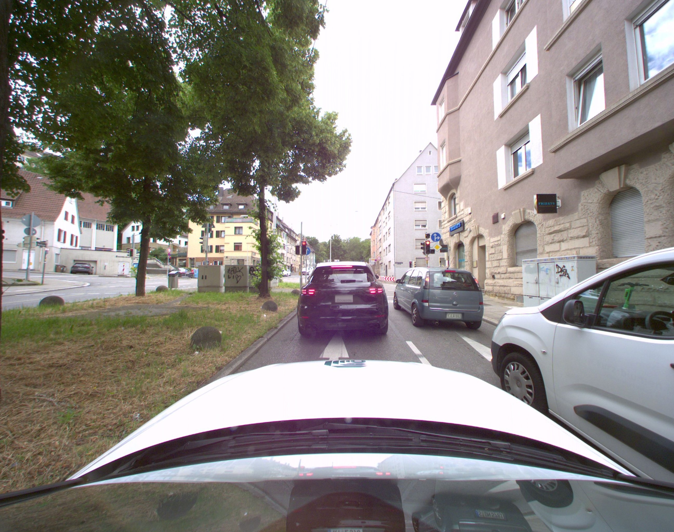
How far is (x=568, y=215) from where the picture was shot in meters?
7.71

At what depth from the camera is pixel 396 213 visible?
120 feet

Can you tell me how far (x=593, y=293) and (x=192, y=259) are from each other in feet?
194

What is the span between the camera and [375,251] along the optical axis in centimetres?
6343

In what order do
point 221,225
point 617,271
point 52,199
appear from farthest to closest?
point 221,225 > point 52,199 > point 617,271

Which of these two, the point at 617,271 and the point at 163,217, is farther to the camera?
the point at 163,217

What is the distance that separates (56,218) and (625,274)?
48.3 m

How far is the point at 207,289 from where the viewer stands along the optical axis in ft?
41.2

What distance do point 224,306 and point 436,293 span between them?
637 centimetres

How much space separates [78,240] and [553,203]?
183 feet

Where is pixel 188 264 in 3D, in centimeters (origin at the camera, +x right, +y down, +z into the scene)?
(-3070, -9, 5042)

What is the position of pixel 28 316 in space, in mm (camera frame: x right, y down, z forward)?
(-7348, 1200, 5922)

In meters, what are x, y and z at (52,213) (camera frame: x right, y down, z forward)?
(-36.35, -6.39, 31.71)

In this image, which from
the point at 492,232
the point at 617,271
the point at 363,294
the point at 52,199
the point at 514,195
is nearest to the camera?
the point at 617,271

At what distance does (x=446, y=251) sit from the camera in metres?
16.6

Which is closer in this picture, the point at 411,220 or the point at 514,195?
the point at 514,195

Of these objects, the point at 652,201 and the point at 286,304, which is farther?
the point at 286,304

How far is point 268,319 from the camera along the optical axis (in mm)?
6697

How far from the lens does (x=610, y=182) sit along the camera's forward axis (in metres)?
6.40

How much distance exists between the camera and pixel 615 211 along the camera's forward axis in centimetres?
663

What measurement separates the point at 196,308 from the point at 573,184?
40.0ft

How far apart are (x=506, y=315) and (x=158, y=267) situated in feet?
175

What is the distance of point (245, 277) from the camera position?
41.5 feet
